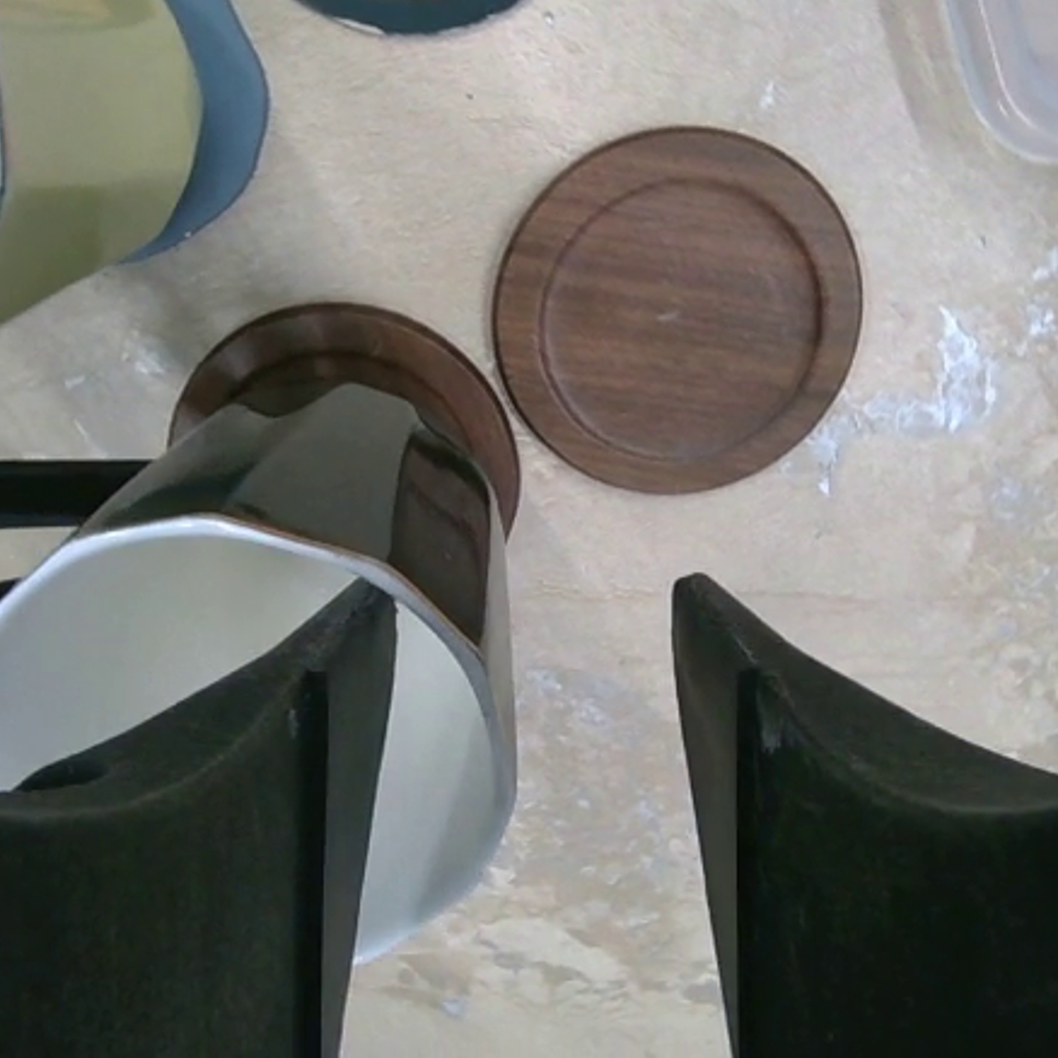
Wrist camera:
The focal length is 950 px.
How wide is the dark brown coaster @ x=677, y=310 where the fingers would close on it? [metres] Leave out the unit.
0.089

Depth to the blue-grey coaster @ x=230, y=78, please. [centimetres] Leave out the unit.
21.2

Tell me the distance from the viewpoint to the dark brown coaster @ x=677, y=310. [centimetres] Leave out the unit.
23.1

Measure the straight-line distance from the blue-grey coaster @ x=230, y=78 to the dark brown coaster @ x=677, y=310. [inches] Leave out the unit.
4.5

